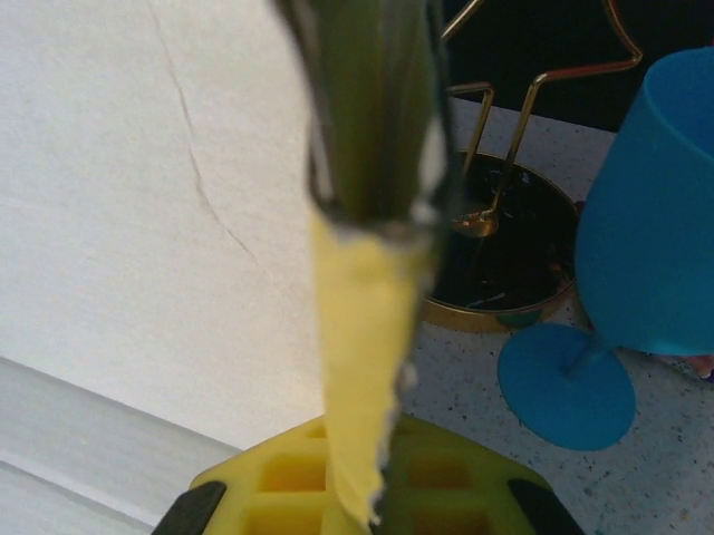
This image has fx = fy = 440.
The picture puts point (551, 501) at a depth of 58 millimeters.
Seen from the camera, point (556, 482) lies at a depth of 213 millimeters.
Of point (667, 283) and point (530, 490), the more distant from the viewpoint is point (667, 283).
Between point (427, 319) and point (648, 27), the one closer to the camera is point (427, 319).
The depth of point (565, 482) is 213 millimeters.
